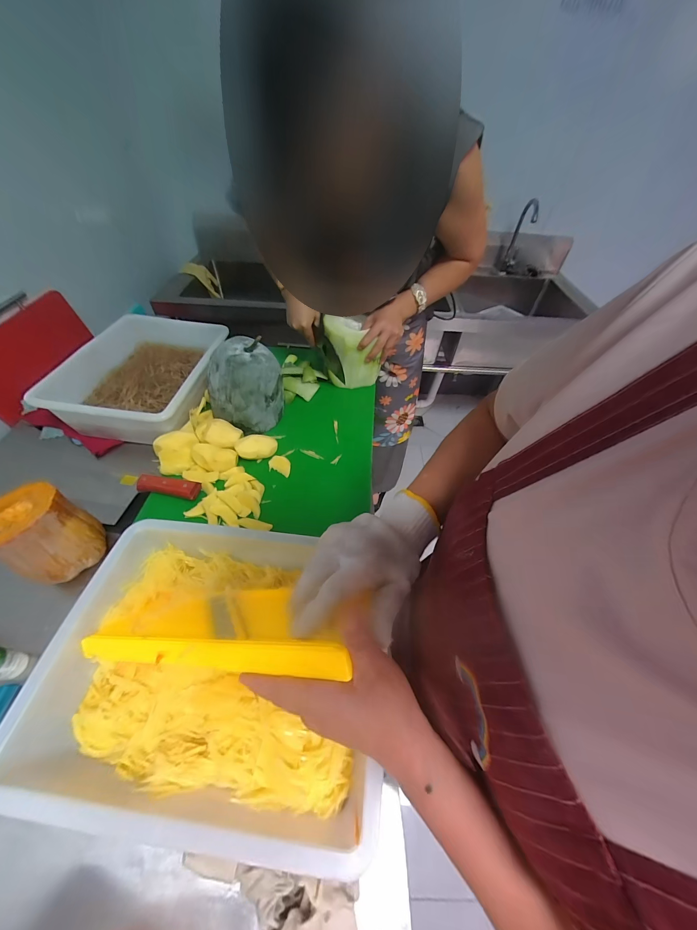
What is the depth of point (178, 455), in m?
0.571
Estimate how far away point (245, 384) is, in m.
0.575
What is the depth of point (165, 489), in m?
0.546
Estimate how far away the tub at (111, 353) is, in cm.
70.6
